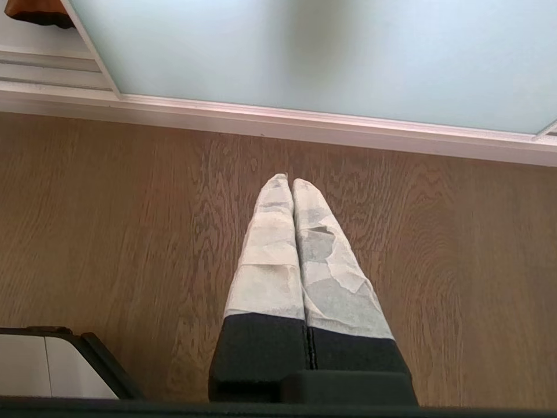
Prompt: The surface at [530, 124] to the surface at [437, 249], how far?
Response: About 297 millimetres

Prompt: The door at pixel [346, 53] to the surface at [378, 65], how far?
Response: About 61 millimetres

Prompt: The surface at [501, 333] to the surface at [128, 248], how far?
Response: About 771 millimetres

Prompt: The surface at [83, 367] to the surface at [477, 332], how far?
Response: About 716 millimetres

